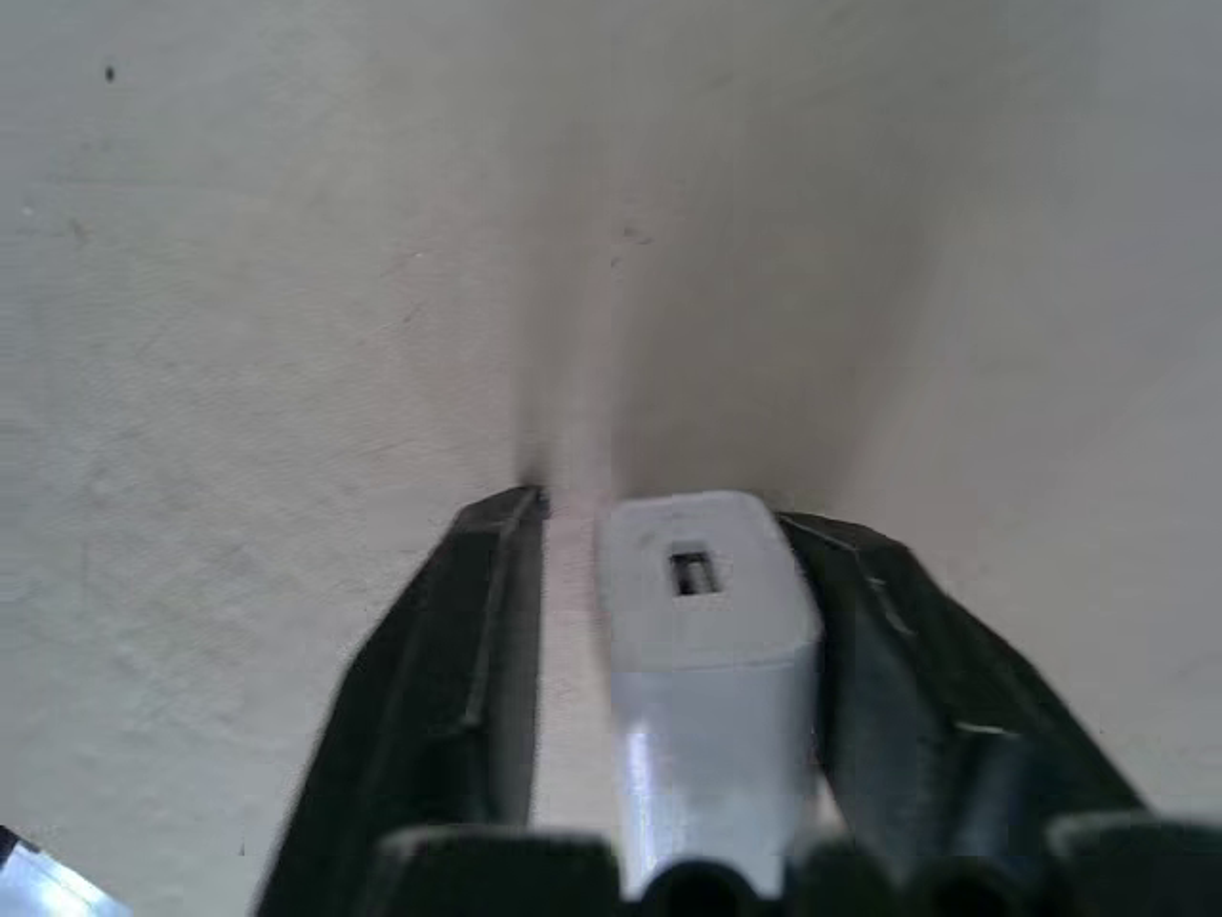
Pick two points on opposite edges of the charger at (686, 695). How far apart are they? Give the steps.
Real span ≈ 2.1 cm
Edge pixels: (613, 703), (819, 683)
Span in pixels = √((819 − 613)² + (703 − 683)²) = 207 px
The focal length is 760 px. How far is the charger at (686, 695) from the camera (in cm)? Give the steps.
Depth = focal length × real span ÷ span in pixels = 760 × 2.1 ÷ 207 = 7.7 cm
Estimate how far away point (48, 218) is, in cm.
8.9
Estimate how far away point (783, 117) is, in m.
0.081
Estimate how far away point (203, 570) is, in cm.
11.2
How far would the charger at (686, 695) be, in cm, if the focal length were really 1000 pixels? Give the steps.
Depth = focal length × real span ÷ span in pixels = 1000 × 2.1 ÷ 207 = 10.1 cm
